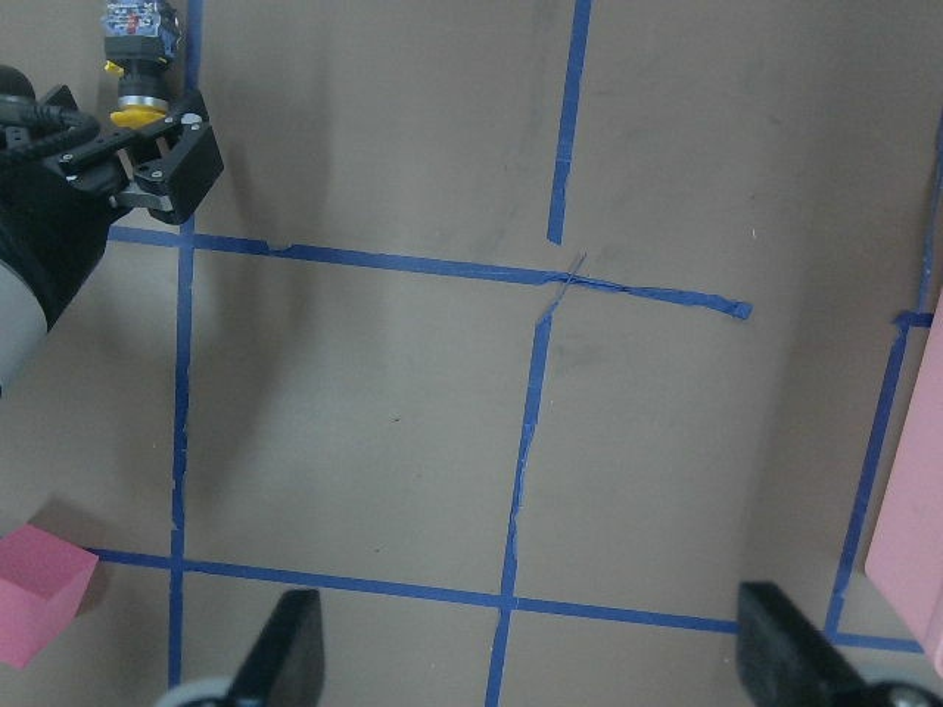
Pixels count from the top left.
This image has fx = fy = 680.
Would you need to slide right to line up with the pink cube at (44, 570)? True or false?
False
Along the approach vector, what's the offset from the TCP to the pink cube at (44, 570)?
Approximately 291 millimeters.
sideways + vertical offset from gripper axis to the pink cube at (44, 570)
Left 309 millimeters and down 121 millimeters.
